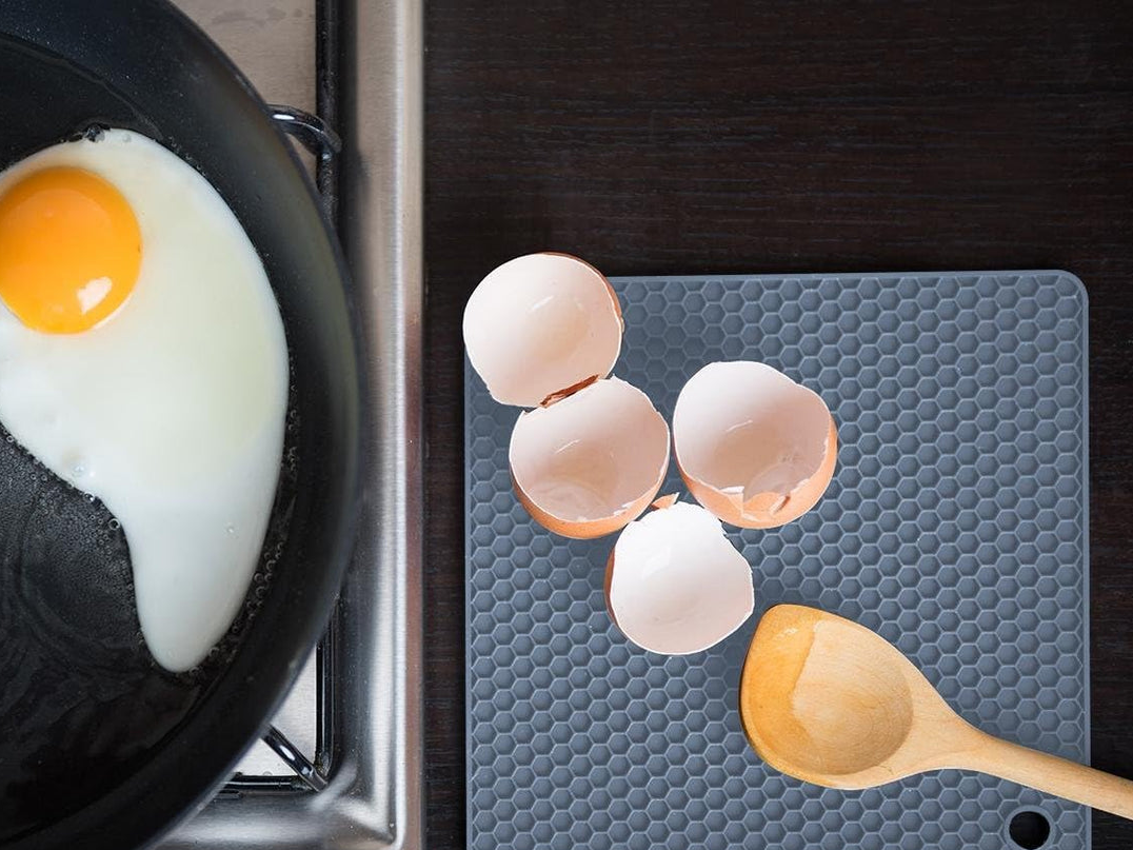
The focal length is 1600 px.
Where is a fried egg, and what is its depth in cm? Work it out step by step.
Pixel: (136, 362)
Endpoints: (54, 147), (227, 628)
Apparent span = √((227 - 54)² + (628 - 147)²) = 511 px
Actual span ≈ 13.0 cm
Distance from the camera = focal length · actual span / apparent span = 1600 · 13.0 / 511 = 40.7 cm
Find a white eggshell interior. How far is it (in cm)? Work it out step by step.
Pixel: (679, 581)
Endpoints: (653, 512), (703, 649)
Apparent span = √((703 - 653)² + (649 - 512)²) = 146 px
Actual span ≈ 4.1 cm
Distance from the camera = focal length · actual span / apparent span = 1600 · 4.1 / 146 = 44.9 cm
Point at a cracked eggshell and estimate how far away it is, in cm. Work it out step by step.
Pixel: (754, 443)
Endpoints: (691, 378), (813, 506)
Apparent span = √((813 - 691)² + (506 - 378)²) = 177 px
Actual span ≈ 4.9 cm
Distance from the camera = focal length · actual span / apparent span = 1600 · 4.9 / 177 = 44.3 cm
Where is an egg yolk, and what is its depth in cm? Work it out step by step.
Pixel: (60, 249)
Endpoints: (46, 170), (75, 332)
Apparent span = √((75 - 46)² + (332 - 170)²) = 165 px
Actual span ≈ 4.2 cm
Distance from the camera = focal length · actual span / apparent span = 1600 · 4.2 / 165 = 40.7 cm
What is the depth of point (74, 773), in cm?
40.7
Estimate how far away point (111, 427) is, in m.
0.410
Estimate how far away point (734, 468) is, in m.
0.447
